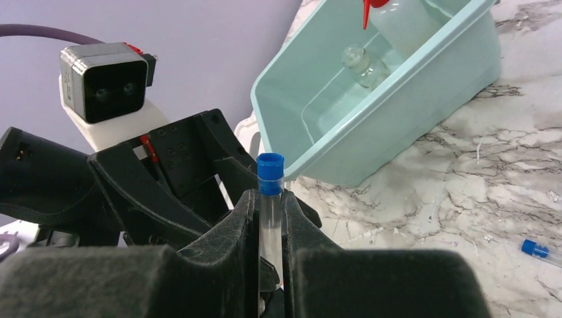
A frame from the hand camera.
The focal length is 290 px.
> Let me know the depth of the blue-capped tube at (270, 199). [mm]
Roughly 134 mm from the viewpoint.
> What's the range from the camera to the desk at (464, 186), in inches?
Around 12.9 in.
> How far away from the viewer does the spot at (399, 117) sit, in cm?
It's roughly 32.1 cm from the lens.
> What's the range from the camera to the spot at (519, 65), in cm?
It's about 32.5 cm away.
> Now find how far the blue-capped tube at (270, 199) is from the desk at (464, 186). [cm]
Close to 28.9 cm.
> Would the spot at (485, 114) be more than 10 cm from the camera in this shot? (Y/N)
Y
